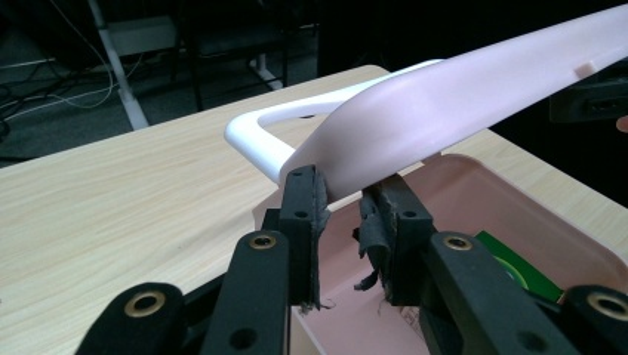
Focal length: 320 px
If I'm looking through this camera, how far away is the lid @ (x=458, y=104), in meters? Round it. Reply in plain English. The lid @ (x=458, y=104) sits 0.09 m from the camera.
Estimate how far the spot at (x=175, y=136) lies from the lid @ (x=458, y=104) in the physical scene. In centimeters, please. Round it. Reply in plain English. The distance from the lid @ (x=458, y=104) to the spot at (x=175, y=136) is 48 cm.
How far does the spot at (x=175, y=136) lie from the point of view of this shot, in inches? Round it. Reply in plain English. The spot at (x=175, y=136) lies at roughly 19 in from the camera.
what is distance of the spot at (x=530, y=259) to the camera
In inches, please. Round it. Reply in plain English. From the lens, the spot at (x=530, y=259) is about 11 in away.
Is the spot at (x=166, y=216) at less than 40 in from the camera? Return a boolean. true
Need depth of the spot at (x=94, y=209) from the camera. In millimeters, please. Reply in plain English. From where the picture was taken, the spot at (x=94, y=209) is about 386 mm away.
